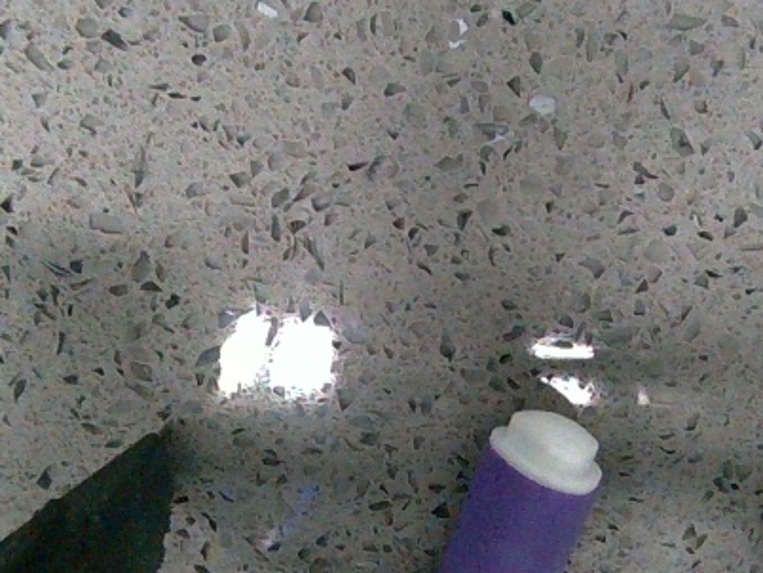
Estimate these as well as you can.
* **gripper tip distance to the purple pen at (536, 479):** 0.01 m
